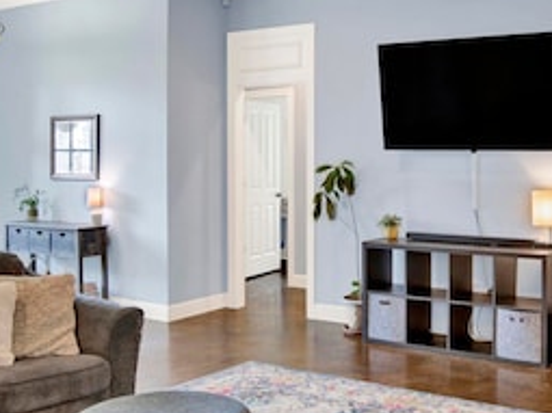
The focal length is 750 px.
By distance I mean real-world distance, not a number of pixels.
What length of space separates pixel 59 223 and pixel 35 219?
16.2 inches

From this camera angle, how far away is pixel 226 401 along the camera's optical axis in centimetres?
304

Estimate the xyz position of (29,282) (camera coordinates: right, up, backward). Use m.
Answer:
(-1.17, -0.35, -3.92)

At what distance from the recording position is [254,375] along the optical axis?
4.88 meters

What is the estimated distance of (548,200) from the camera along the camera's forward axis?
15.8ft

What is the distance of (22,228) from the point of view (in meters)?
7.34

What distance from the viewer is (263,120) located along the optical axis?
8596 mm

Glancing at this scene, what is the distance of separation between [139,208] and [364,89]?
2251mm

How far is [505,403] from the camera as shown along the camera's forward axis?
13.6 ft

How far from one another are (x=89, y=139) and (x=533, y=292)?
166 inches

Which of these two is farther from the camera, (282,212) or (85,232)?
(282,212)

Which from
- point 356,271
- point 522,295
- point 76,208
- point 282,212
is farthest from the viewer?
point 282,212

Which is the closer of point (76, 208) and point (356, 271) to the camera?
point (356, 271)

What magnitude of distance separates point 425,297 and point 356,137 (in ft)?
4.85

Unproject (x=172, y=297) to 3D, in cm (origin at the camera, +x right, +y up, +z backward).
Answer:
(-84, -75, -661)

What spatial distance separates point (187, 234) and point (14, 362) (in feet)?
10.1

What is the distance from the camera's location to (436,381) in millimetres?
4615

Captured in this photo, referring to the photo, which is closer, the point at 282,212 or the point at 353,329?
the point at 353,329

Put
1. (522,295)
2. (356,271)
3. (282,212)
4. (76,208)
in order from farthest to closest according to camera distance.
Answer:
(282,212), (76,208), (356,271), (522,295)

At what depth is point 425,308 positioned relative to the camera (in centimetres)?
549

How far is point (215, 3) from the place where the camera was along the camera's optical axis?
22.3 ft

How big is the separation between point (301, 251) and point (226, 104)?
2235 millimetres

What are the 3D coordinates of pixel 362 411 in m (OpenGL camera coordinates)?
(0.48, -1.10, -4.11)
